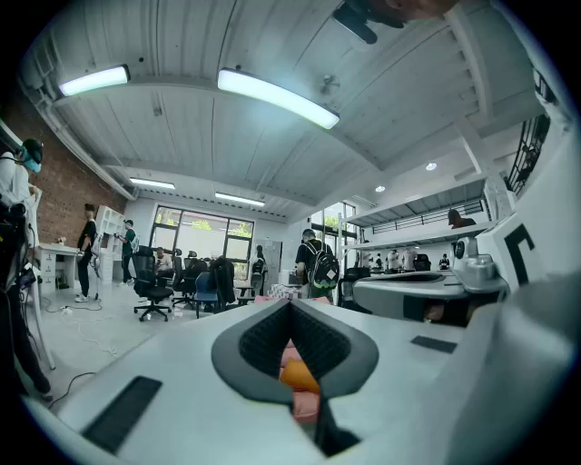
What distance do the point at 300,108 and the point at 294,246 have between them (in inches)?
168.35

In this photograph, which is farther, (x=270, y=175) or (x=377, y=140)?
(x=270, y=175)

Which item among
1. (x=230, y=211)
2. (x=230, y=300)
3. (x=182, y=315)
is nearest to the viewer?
(x=230, y=300)

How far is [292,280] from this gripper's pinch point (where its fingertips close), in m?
2.191

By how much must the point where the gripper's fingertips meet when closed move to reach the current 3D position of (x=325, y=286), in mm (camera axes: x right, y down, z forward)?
(385, 539, 1328)

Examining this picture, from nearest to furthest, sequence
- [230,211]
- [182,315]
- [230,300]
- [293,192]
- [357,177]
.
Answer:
[230,300] < [182,315] < [357,177] < [293,192] < [230,211]

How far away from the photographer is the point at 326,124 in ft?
3.880

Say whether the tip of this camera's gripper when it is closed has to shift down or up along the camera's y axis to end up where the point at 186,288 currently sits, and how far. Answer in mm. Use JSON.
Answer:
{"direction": "down", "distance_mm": 1048}

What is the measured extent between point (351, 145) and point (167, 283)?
4175mm

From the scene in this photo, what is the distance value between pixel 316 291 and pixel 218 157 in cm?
277.2

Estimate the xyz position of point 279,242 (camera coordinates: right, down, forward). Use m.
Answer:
(-0.372, 0.346, 4.746)

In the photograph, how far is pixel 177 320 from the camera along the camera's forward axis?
1.619 metres

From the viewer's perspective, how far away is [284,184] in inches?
123.00

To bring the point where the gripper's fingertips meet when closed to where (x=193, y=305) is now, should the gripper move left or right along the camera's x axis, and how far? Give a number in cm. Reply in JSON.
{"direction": "left", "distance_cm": 201.9}

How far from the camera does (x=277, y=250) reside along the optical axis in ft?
15.242

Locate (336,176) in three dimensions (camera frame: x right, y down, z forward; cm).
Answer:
(96.3, -117.1, 265.3)

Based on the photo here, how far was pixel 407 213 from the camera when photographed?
4.914 ft

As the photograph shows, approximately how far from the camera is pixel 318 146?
6.338 ft

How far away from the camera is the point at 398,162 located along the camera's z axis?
170.4 cm

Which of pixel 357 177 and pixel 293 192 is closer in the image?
pixel 357 177

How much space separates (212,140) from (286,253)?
3876 millimetres

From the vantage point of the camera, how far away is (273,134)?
1762mm

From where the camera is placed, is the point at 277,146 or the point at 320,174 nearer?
the point at 277,146

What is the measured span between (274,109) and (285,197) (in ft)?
6.858

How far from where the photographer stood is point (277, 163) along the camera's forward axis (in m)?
2.418

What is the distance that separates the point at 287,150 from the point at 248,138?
649mm

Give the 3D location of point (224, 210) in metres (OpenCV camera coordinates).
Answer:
(-2.186, -0.766, 4.333)
